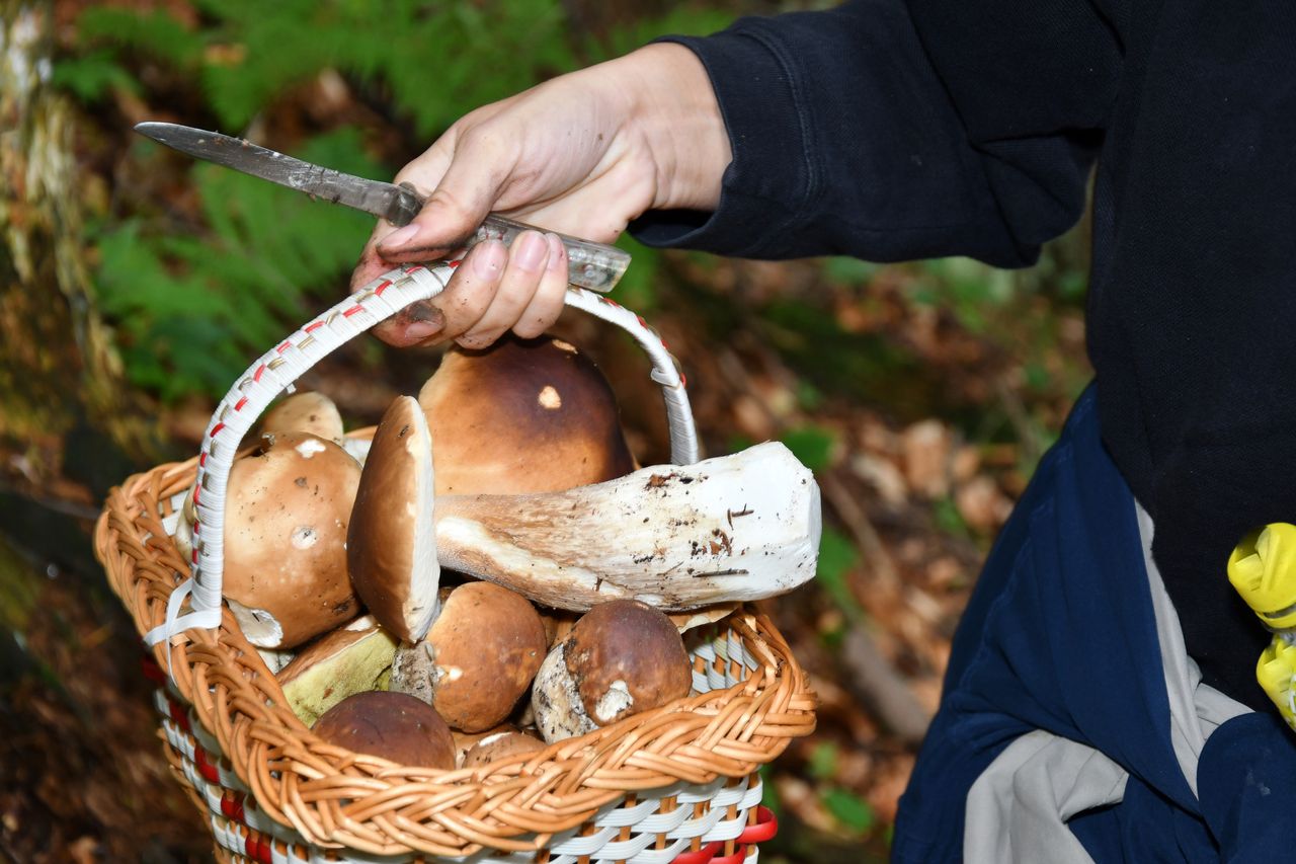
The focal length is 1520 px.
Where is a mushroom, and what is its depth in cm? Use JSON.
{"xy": [647, 535], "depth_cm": 61.7}
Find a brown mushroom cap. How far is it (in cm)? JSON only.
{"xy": [396, 526], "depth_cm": 57.9}
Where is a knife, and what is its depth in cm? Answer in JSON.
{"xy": [373, 198], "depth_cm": 61.2}
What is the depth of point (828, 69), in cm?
71.7
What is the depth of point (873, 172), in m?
0.726
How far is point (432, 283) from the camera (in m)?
0.617
